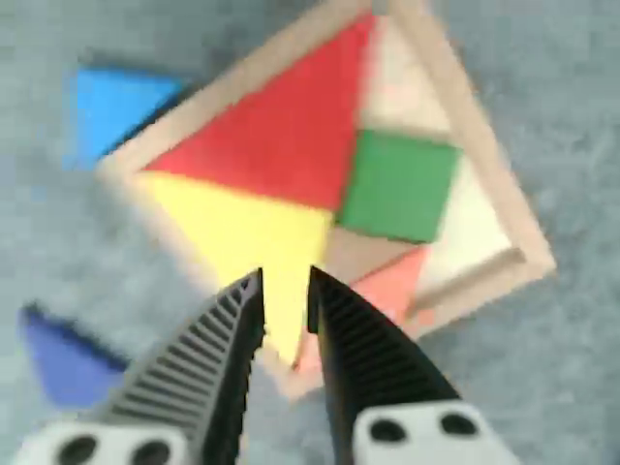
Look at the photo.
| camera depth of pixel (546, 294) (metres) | 0.172 |
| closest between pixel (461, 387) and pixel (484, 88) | pixel (484, 88) |
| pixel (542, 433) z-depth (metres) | 0.200 |
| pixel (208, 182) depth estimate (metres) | 0.149 |
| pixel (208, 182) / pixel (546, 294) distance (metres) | 0.135 |
